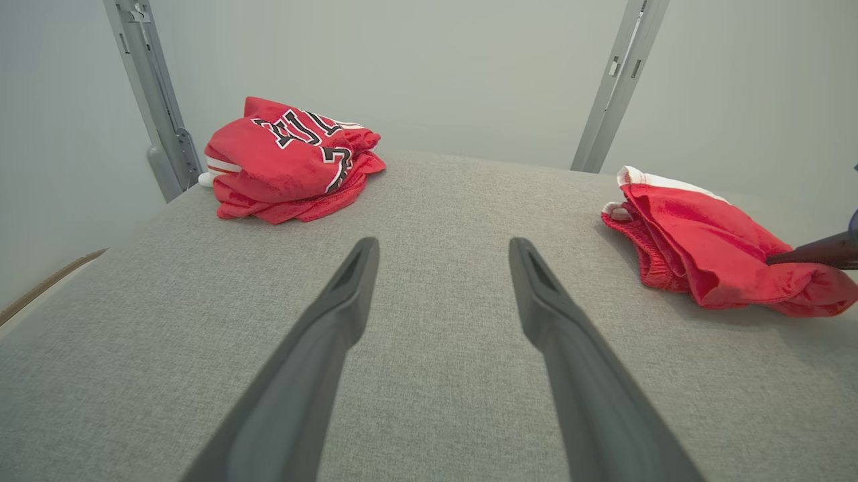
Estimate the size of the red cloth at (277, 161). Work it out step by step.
Physical size ≈ 17.2 cm
Edge pixels: (206, 154), (378, 171)
Size in the image = √((378 - 206)² + (171 - 154)²) = 173 px
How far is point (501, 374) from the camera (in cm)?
20.7
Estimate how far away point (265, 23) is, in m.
0.671
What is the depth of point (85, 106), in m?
0.527
